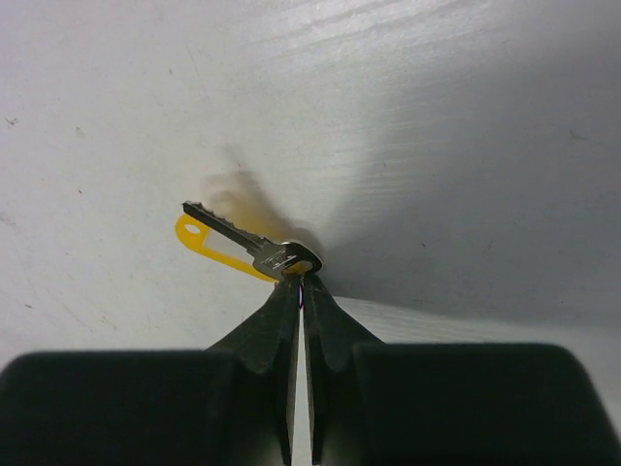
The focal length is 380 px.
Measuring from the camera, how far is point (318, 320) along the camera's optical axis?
0.306 feet

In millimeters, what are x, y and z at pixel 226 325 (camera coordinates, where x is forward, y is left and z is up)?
(200, 43, -49)

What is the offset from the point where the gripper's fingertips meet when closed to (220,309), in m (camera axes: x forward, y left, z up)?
(0.043, 0.041, -0.020)

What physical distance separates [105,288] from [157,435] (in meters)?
0.247

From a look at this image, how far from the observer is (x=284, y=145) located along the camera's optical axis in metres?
0.118

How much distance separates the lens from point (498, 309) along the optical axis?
11.8cm

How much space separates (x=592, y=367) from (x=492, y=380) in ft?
0.370

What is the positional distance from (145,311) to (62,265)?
7.1 centimetres

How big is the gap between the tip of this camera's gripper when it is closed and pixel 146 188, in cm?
7.7

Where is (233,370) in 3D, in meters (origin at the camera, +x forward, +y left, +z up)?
(0.034, 0.007, -0.012)

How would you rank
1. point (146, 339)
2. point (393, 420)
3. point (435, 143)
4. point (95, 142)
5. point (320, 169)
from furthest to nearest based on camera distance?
1. point (146, 339)
2. point (95, 142)
3. point (320, 169)
4. point (435, 143)
5. point (393, 420)

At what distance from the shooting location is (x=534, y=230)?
0.099 m

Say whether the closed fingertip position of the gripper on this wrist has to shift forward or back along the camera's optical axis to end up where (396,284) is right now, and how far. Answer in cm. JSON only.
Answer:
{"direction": "back", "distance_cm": 1.8}

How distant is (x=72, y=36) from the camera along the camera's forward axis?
13.0 cm

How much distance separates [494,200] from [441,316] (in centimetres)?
4.9

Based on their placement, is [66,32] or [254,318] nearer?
[254,318]

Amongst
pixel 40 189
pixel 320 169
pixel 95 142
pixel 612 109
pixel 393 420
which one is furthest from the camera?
pixel 40 189

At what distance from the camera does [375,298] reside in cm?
13.9

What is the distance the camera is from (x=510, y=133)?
0.288 ft

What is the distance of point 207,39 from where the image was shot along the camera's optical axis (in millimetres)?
108

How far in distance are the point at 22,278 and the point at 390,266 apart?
31.5 cm

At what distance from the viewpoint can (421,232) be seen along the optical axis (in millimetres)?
114

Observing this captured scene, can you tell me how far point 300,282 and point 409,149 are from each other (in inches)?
2.31

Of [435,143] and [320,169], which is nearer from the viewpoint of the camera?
[435,143]

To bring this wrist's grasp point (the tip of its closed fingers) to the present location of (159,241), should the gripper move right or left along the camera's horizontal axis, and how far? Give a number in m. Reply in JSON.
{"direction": "left", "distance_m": 0.068}

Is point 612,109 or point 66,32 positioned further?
point 66,32

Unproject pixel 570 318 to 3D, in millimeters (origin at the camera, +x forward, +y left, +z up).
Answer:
(109, -75, -25)
